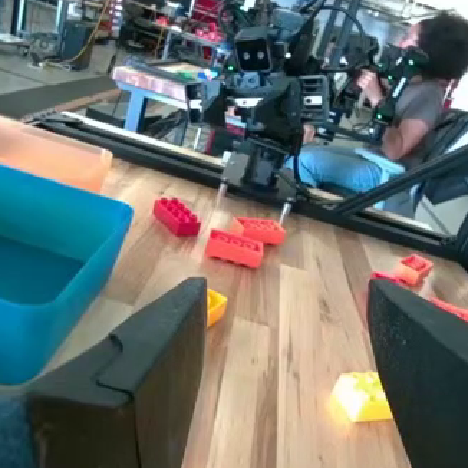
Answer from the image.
(1) How far does the arm still need to advance before the fingertips are even with the yellow block at pixel (359,395), in cm?
Solution: I'd say 19.2cm.
(2) side-to-side offset of the yellow block at pixel (359,395) from fingertips
Answer in cm.
Solution: My estimate is 7.1cm to the right.
(3) Robot, how far up or down in your own frame do you need to shift to line up with the yellow block at pixel (359,395), in cm?
Solution: I'd say 19.1cm down.
